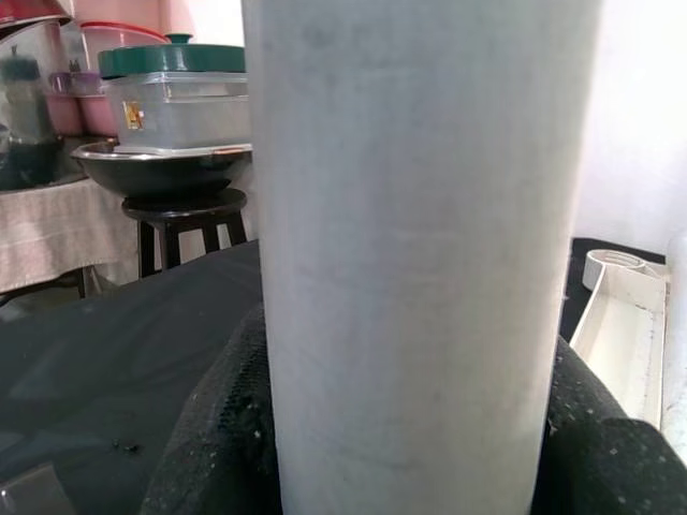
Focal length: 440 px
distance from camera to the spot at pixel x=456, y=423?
Around 5.5 cm.
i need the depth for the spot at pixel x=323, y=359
The camera is 5.5 cm from the spot at pixel x=323, y=359.
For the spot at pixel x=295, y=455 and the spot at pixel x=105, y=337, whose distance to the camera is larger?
The spot at pixel x=105, y=337, by depth.
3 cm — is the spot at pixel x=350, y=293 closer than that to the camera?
Nope.
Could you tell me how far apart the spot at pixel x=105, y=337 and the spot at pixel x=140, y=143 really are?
Roughly 50.4 cm in a straight line.
